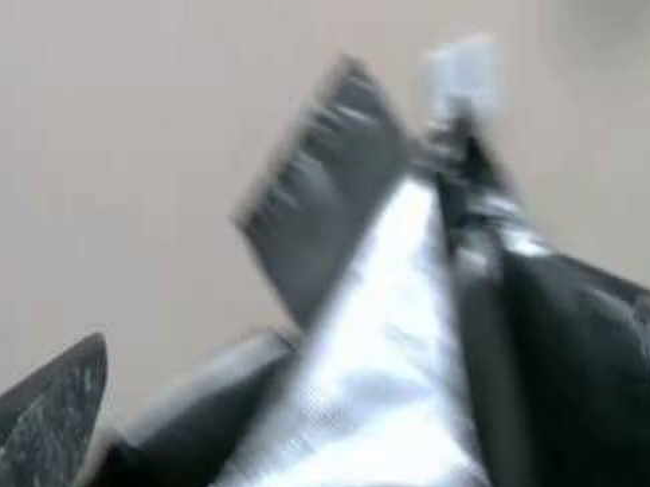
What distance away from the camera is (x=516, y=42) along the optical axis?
397 mm

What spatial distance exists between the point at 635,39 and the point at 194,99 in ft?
1.077

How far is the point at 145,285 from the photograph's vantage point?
0.539 m

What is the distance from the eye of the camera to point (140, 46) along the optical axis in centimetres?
58.2

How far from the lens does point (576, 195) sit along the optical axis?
0.368 metres

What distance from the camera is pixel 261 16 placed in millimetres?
508

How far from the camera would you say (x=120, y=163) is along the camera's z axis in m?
0.578

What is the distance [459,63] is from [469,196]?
87 mm

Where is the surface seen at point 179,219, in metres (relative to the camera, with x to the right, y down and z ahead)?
(-0.118, -0.014, 0.527)

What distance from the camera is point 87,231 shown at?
59.0 cm

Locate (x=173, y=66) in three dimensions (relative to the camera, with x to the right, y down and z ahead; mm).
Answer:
(-128, -112, 555)

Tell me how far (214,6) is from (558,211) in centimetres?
30.8

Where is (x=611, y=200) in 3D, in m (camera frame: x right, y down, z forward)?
(0.156, -0.017, 0.358)

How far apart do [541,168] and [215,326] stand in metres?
0.249

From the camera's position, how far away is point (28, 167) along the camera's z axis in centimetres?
65.5

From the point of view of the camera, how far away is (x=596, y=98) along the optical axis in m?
0.369

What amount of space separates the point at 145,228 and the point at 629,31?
0.377 meters

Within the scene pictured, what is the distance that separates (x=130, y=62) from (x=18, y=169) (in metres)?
0.174
